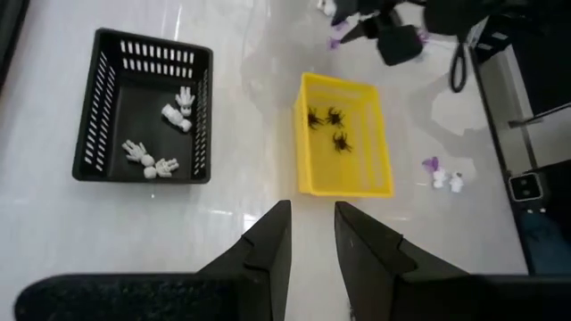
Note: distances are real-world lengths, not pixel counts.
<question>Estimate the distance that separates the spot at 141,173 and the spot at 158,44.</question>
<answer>13.8 cm</answer>
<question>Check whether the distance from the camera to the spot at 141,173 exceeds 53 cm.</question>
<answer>No</answer>
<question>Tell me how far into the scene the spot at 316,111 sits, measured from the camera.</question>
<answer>40.7 cm</answer>
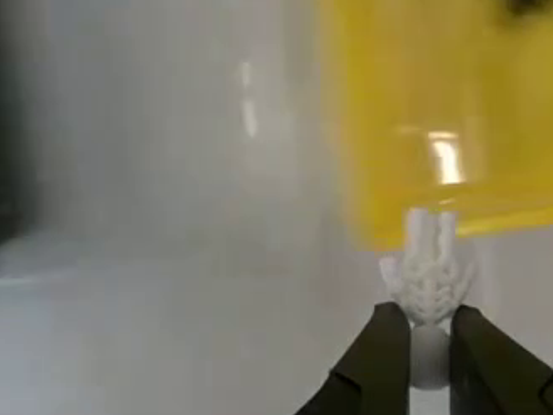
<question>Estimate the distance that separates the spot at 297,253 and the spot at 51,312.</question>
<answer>9.5 cm</answer>
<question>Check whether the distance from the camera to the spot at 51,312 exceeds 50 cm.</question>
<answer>No</answer>
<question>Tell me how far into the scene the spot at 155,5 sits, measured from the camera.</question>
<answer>21.9 cm</answer>
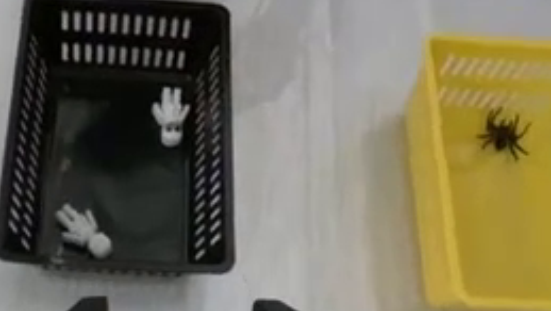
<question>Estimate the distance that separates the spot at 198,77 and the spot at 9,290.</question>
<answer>16.4 cm</answer>
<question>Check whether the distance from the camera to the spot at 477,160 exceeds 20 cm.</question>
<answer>Yes</answer>
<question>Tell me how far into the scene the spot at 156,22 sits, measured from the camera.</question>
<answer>38.9 cm</answer>
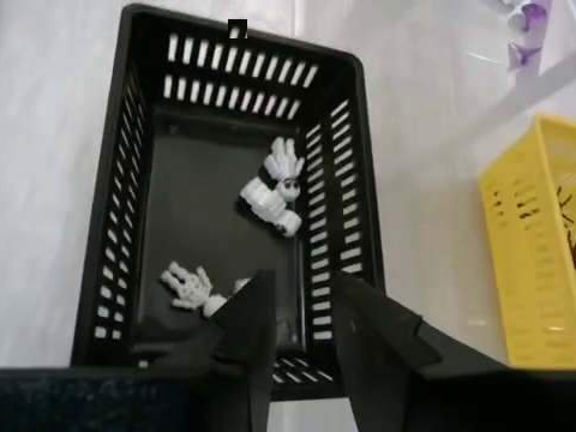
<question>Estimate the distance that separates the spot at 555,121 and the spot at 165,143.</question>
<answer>21.9 cm</answer>
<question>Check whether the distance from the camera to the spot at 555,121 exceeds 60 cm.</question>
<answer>No</answer>
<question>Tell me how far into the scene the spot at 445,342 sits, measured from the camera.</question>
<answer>6.8 cm</answer>
